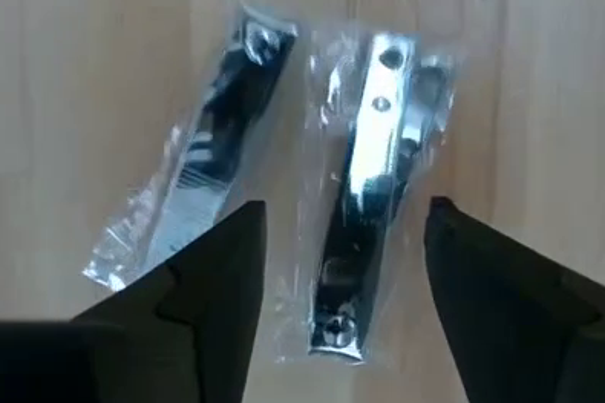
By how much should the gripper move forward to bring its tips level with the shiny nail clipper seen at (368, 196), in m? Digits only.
0.016

